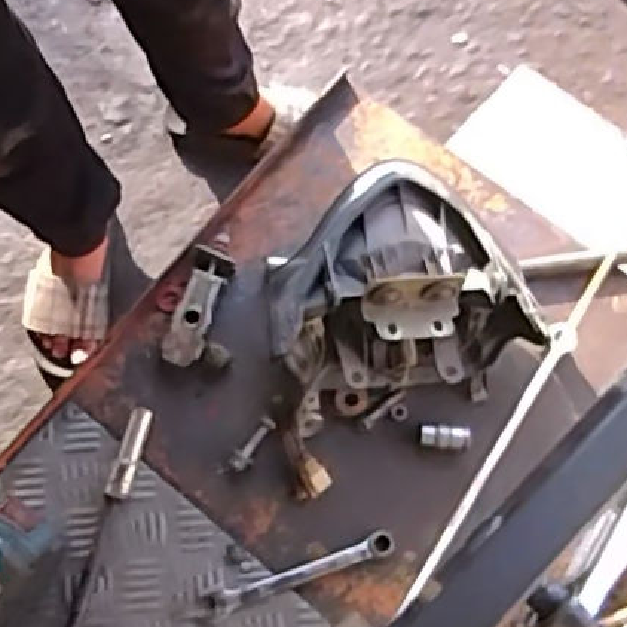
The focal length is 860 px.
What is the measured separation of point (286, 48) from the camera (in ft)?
4.222

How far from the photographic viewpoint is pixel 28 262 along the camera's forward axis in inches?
45.49

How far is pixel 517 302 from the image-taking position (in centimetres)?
67.7

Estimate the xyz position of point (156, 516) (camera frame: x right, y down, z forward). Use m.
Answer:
(-0.126, 0.163, 0.674)

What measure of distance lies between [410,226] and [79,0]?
0.871m

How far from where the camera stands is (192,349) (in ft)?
2.314

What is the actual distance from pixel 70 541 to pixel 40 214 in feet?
1.640

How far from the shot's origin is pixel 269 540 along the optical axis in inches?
26.86

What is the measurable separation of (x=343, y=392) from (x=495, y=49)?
815mm

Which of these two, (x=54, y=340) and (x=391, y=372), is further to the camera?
(x=54, y=340)

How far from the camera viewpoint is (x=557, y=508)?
36.4 cm

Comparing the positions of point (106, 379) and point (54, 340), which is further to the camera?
point (54, 340)

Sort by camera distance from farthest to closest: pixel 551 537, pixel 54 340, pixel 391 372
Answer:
pixel 54 340 → pixel 391 372 → pixel 551 537

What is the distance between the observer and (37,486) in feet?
2.220

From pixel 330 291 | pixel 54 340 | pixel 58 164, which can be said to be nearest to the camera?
pixel 330 291

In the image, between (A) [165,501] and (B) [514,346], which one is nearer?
(A) [165,501]

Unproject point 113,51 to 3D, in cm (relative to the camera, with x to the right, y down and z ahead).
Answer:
(-30.0, -39.2, 126.7)

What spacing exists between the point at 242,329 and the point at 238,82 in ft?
1.650

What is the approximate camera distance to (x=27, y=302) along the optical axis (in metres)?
1.100

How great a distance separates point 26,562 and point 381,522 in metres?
0.280

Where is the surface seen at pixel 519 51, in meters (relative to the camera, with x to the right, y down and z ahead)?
(0.301, -0.391, 1.339)

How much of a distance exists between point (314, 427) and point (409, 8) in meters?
0.879

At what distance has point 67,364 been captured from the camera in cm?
110.8
